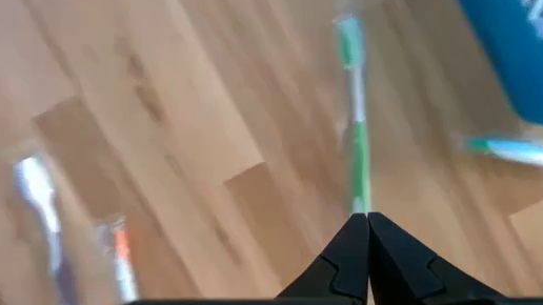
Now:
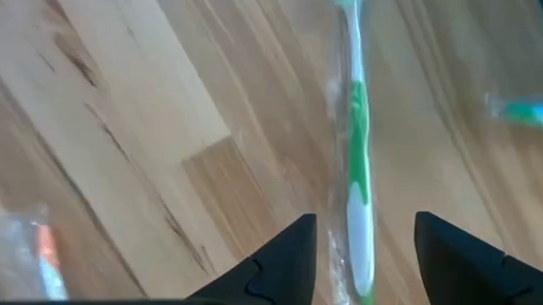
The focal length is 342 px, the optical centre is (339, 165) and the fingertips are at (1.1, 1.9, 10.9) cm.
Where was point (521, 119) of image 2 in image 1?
[479, 150]
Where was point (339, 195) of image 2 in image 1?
[345, 207]
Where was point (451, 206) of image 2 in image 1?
[431, 216]
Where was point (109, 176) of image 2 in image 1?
[171, 192]
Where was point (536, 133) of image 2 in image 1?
[493, 160]
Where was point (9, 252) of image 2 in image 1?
[95, 252]
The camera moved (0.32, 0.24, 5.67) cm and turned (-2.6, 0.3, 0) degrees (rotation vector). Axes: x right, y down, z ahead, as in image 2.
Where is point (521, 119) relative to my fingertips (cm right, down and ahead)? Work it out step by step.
In image 1: (479, 150)
Lens distortion: small
Corrected for the turn = (479, 150) rotated by (2.6, -0.3, 0) degrees = (477, 134)
Shift in x = 477 − 521 = -44 px
Pixels from centre = 477 − 339 = 138 px
Depth = (focal length × move right − pixels from centre × move ahead) / shift = (342 × 0.32 − 138 × 5.67) / (-44) = (109.44 − 782.46) / (-44) = -673.02 / (-44) = 15.3 cm
Right of the camera = (x − centre x) × depth / focal length = (521 − 339) × 15.3 / 342 = 8.1 cm
Down from the camera = (y − centre y) × depth / focal length = (119 − 165) × 15.3 / 342 = -2.1 cm
Offset = (right, down, depth) − fingertips = (8.1, -2.1, 15.3) − (1.1, 1.9, 10.9) = (7.0, -4.0, 4.4) cm
Would closing now pinch that exact spot? no
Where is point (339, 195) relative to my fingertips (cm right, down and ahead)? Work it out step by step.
In image 1: (345, 207)
Lens distortion: small
Corrected for the turn = (345, 207) rotated by (2.6, -0.3, 0) degrees = (343, 191)
Shift in x = 343 − 339 = 4 px, too small to triangulate
Depth by eye ≈ 17.4 cm
Right of the camera = (x − centre x) × depth / focal length = (339 − 339) × 17.4 / 342 = 0.0 cm
Down from the camera = (y − centre y) × depth / focal length = (195 − 165) × 17.4 / 342 = 1.5 cm
Offset = (right, down, depth) − fingertips = (0.0, 1.5, 17.4) − (1.1, 1.9, 10.9) = (-1.1, -0.4, 6.5) cm
Would closing now pinch that exact spot? no
